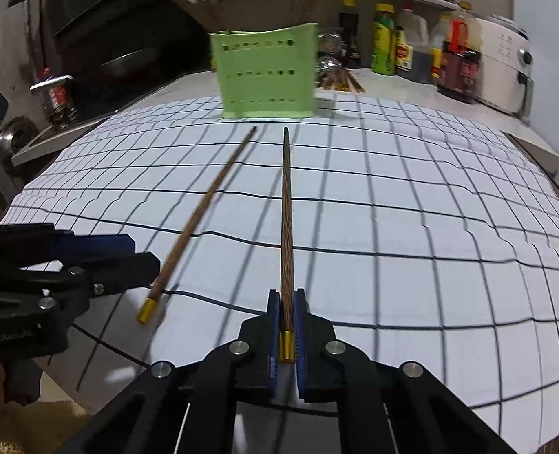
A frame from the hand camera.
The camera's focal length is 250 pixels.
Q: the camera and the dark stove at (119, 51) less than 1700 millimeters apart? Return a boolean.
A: true
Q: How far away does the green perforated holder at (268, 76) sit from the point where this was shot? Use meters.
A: about 0.289 meters
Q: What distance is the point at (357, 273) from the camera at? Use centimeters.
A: about 14.2 centimeters
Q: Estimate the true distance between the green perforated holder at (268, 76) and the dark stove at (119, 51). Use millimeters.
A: about 982 millimeters
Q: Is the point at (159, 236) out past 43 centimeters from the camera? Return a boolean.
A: false
